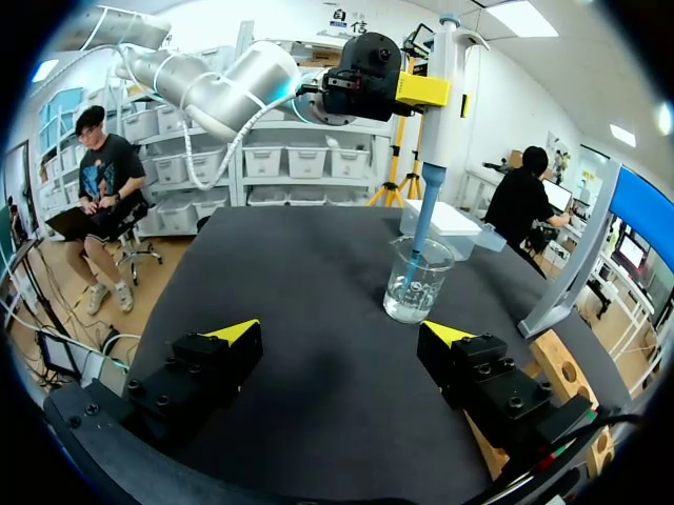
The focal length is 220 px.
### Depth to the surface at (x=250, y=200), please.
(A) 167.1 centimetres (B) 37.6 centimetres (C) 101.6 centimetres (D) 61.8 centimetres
(A)

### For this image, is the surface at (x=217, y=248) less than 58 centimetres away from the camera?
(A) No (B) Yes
(B)

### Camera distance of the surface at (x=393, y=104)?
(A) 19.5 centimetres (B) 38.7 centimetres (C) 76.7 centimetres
(A)

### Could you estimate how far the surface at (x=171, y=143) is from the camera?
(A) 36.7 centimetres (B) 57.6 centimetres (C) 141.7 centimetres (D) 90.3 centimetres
(C)

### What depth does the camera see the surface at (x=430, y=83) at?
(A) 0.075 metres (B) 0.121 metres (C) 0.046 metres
(B)

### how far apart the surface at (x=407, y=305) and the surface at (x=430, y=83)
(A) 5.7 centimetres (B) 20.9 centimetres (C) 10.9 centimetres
(B)

